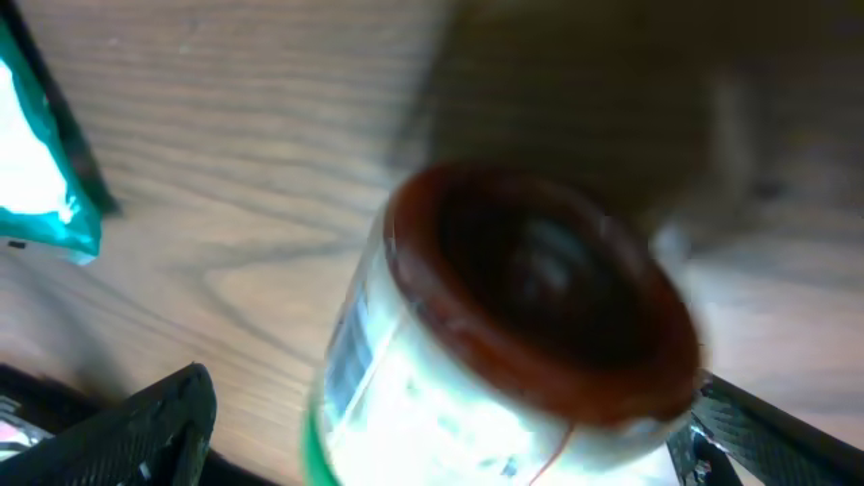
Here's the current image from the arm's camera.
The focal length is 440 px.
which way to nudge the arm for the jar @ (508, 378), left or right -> Pretty sure it's right.
